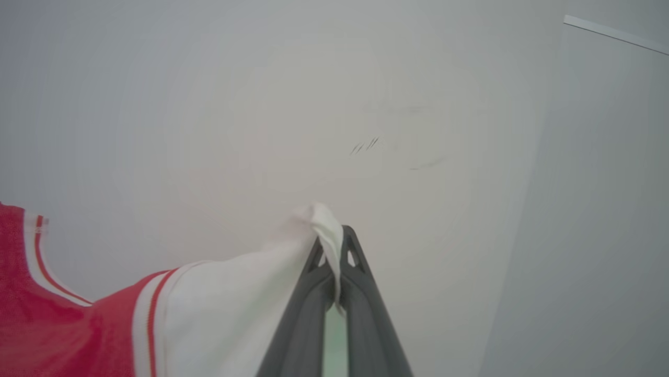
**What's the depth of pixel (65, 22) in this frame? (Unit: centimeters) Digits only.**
36.4

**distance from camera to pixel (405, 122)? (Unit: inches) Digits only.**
15.6

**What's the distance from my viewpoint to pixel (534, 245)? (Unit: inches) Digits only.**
16.5

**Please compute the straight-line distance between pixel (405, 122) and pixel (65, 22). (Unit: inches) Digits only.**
21.2

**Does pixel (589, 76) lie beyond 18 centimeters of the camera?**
Yes

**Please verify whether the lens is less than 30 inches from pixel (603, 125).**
Yes

